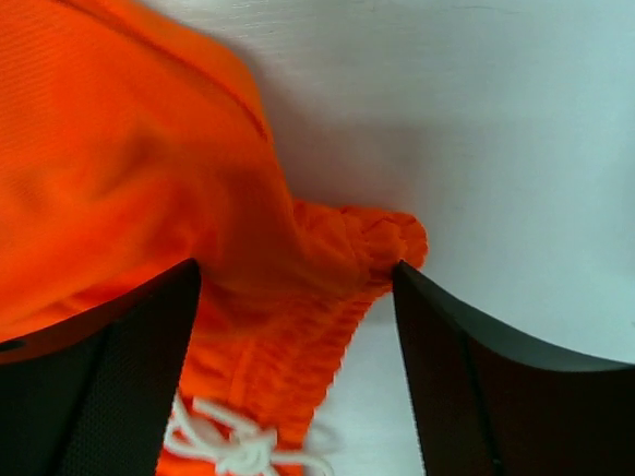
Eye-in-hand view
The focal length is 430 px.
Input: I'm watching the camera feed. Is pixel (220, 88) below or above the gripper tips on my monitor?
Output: above
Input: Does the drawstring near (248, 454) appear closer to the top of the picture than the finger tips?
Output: no
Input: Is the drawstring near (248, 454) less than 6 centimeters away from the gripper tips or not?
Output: no
